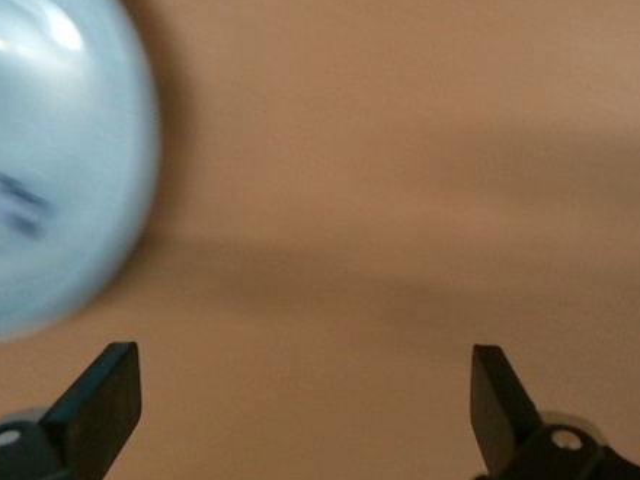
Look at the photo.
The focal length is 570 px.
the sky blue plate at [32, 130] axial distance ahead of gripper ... 10.0 cm.
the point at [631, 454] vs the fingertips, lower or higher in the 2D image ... Lower.
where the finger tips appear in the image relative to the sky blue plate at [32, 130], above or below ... Below.
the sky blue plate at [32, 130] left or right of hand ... Left.
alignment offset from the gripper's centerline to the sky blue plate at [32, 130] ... 13.2 cm left and 6.9 cm up.
